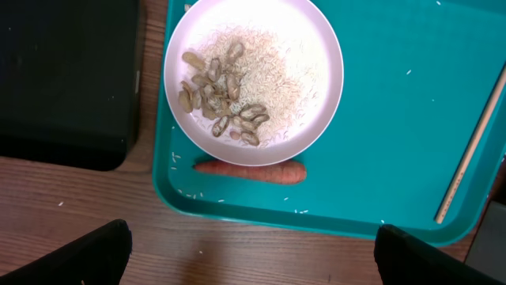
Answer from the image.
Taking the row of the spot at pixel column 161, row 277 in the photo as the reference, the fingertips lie above it.
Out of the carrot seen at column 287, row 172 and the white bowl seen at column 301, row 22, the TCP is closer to the carrot.
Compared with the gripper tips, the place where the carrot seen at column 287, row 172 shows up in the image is higher.
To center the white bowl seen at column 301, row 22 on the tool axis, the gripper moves 5.0 cm right and 6.7 cm up.
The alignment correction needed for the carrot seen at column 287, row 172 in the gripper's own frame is 3.8 cm right and 8.5 cm down.
